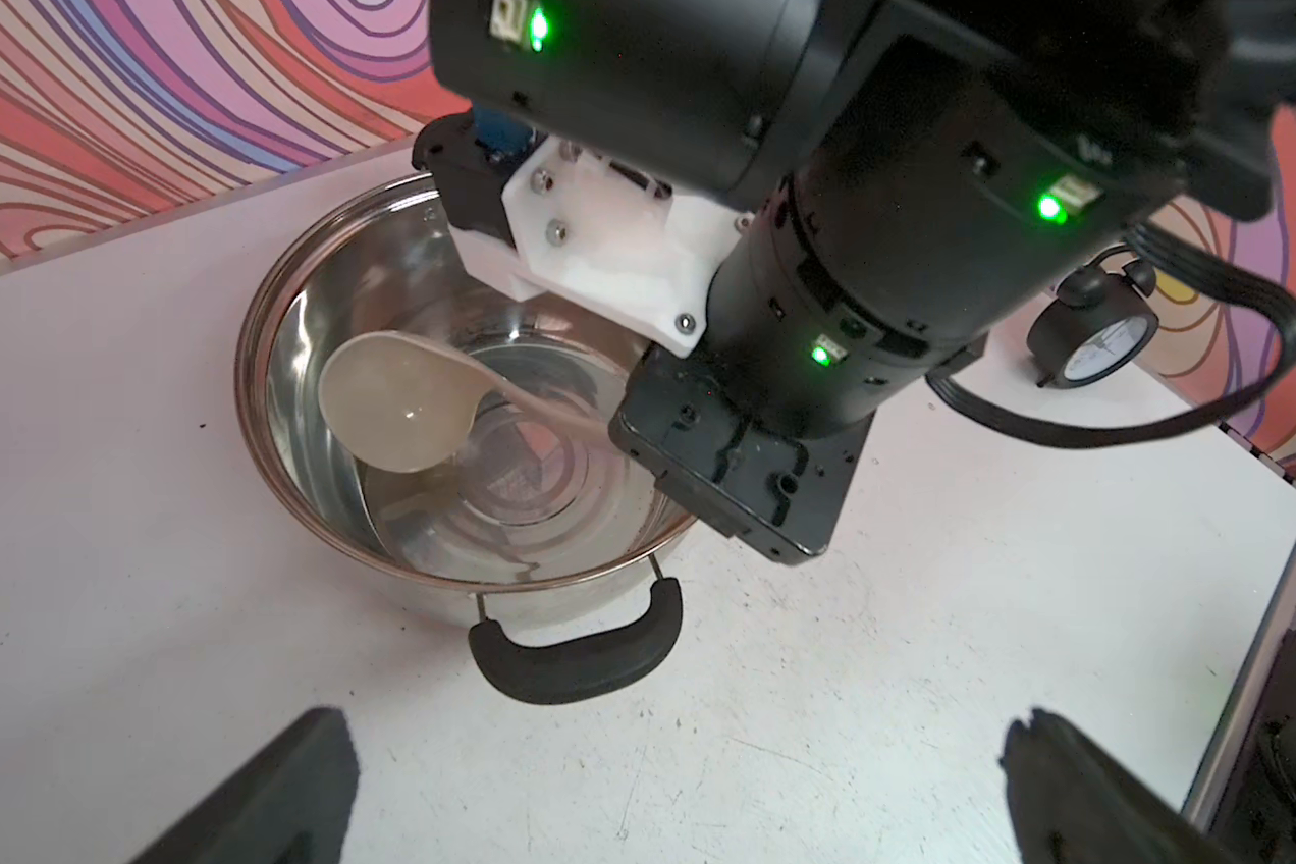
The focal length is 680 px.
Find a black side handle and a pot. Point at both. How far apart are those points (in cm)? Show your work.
Black side handle: at (573, 670), depth ≈ 25.7 cm
Pot: at (519, 535), depth ≈ 41.1 cm
Offset across the image ≈ 5.8 cm
Depth offset = 41.1 − 25.7 = 15.4 cm
Total distance = √(offset across the image² + depth offset²) = √(5.8² + 15.4²) = 16.5 cm
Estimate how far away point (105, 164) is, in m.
0.489
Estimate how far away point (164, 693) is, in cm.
33.4
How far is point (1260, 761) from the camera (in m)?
0.400
